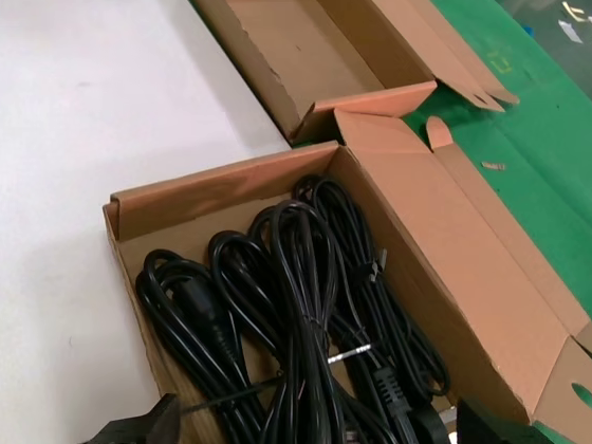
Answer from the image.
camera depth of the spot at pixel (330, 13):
53.3 centimeters
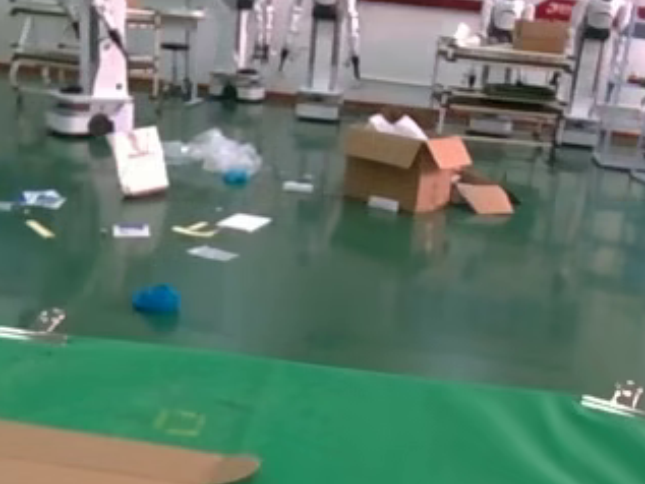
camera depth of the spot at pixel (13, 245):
336.2 centimeters
